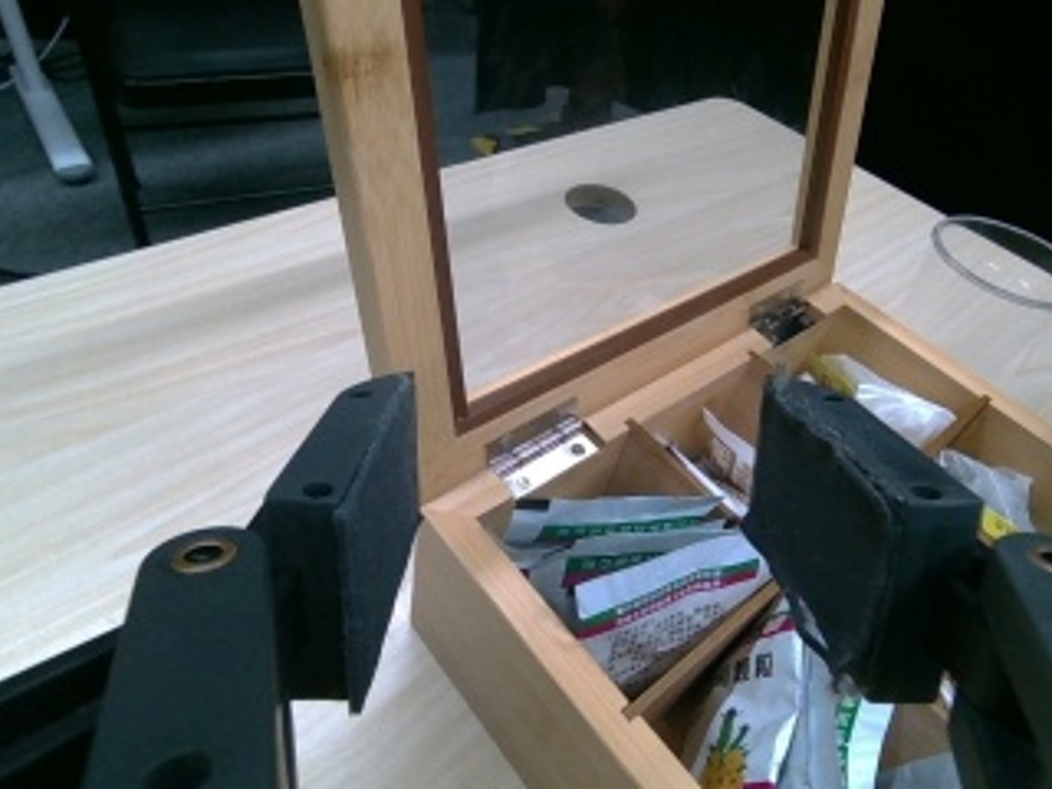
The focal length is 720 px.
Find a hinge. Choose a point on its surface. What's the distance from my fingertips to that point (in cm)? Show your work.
Where the fingertips would meet: pixel (590, 441), depth: about 11.4 cm
Hinge: pixel (547, 445), depth: about 23.4 cm
Ahead = object depth - fingertip depth = 23.4 - 11.4 = 12.0 cm
Right of the fingertips: about -0.4 cm
Down from the fingertips: about 0.9 cm
Straight-line distance = sqrt(ahead^2 + right^2 + down^2) = sqrt(12.0^2 + (-0.4)^2 + 0.9^2) = 12.0 cm
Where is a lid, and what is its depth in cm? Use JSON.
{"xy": [567, 258], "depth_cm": 22.4}
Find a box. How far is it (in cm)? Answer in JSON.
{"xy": [695, 185], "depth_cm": 25.2}
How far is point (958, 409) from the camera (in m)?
0.290
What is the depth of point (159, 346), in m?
0.338
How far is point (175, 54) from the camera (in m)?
0.984
